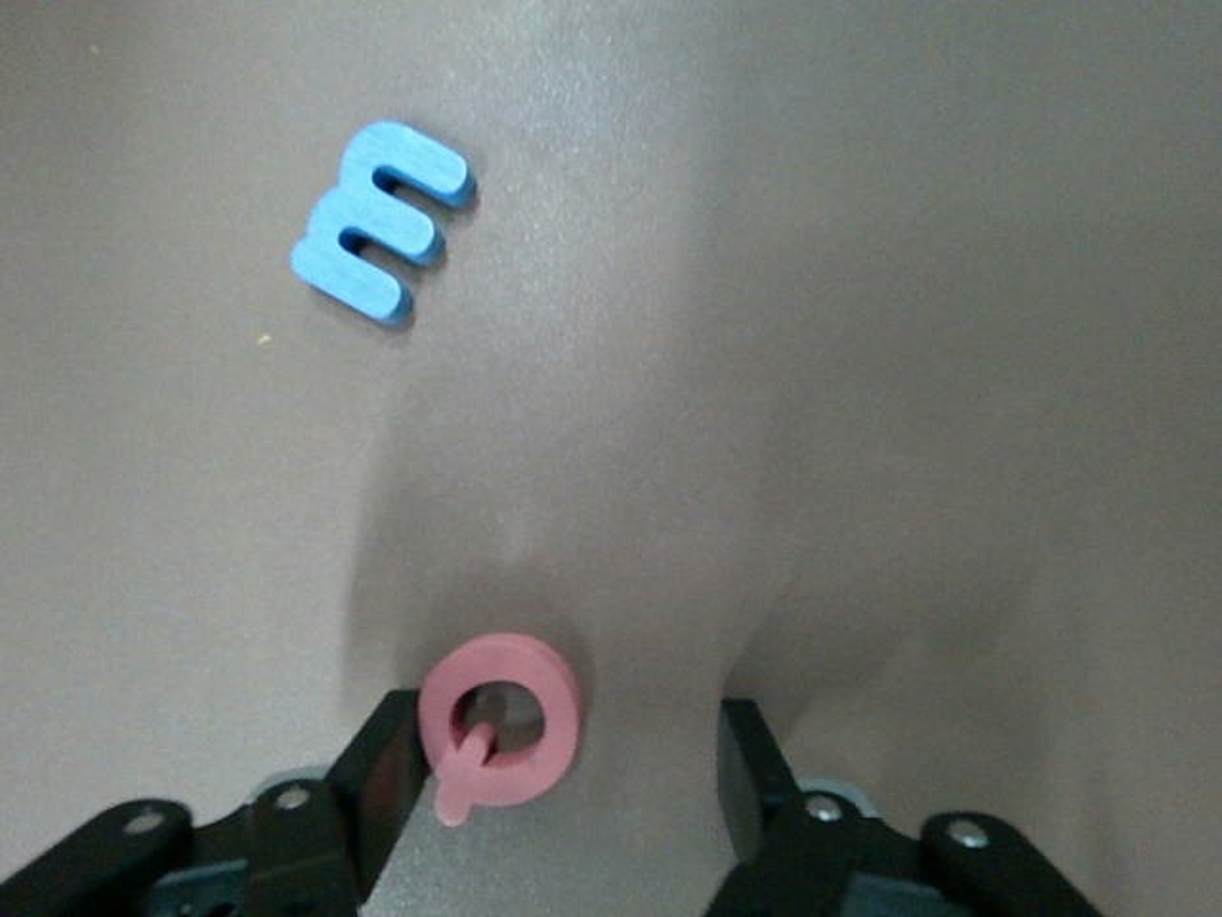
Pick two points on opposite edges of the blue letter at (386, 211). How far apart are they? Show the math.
Actual size ≈ 3.6 cm
Endpoints: (338, 301), (427, 137)
Apparent size = √((427 − 338)² + (301 − 137)²) = 187 px
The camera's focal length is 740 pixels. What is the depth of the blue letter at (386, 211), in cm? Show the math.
Distance from the camera = focal length × actual size ÷ apparent size = 740 × 3.6 ÷ 187 = 14.2 cm
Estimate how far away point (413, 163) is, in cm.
14.3
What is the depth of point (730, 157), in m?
0.148
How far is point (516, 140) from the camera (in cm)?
15.0
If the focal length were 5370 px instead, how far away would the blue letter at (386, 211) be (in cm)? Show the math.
Distance from the camera = focal length × actual size ÷ apparent size = 5370 × 3.6 ÷ 187 = 103.4 cm
